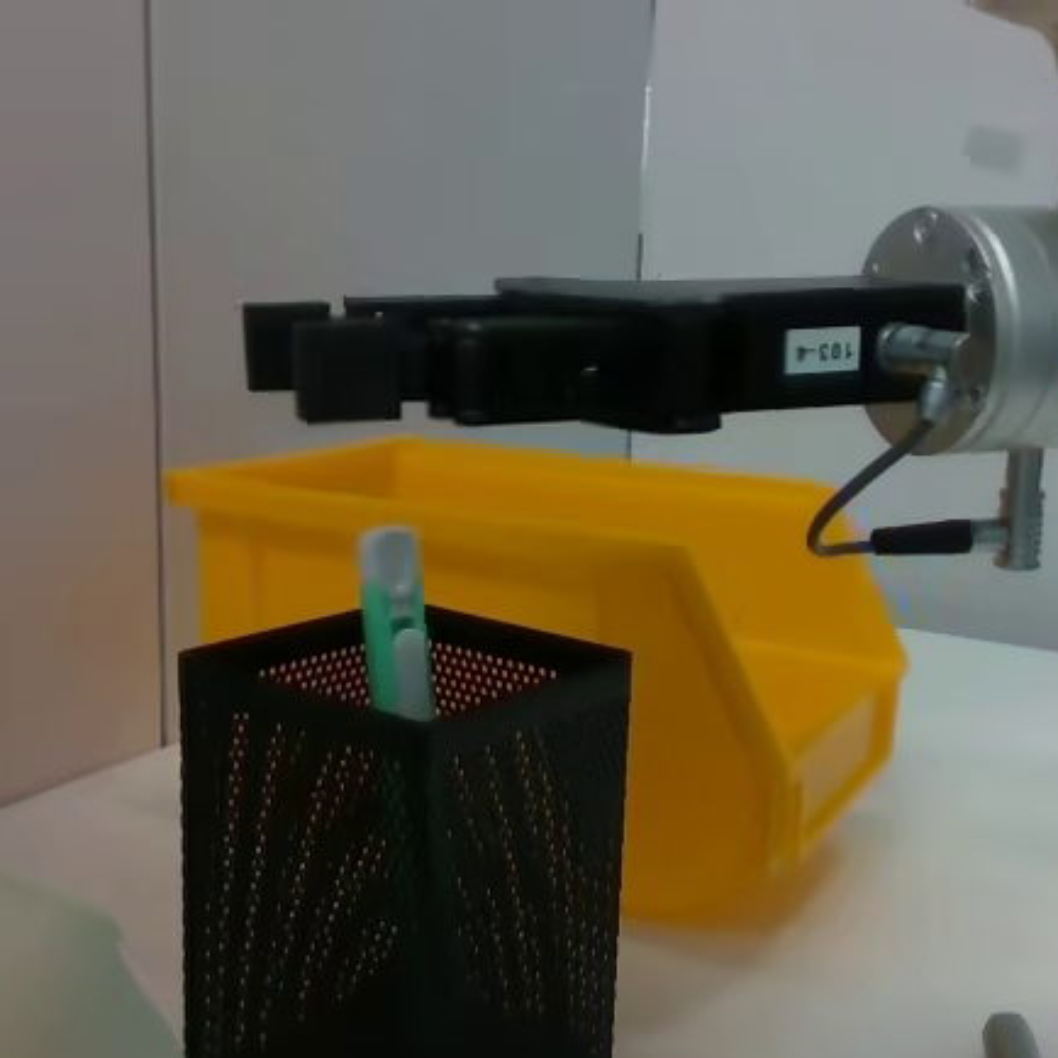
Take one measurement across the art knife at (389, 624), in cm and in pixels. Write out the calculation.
True size: about 1.4 cm
Endpoints: (363, 627), (426, 621)
Apparent size = sqrt((426 - 363)^2 + (627 - 621)^2) = 63 px
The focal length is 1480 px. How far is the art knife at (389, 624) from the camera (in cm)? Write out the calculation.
Distance = focal length * true size / apparent size = 1480 * 1.4 / 63 = 32.9 cm
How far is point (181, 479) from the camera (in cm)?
48.1
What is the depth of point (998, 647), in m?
0.799
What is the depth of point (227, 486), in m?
0.471
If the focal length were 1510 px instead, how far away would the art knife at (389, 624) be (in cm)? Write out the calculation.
Distance = focal length * true size / apparent size = 1510 * 1.4 / 63 = 33.6 cm
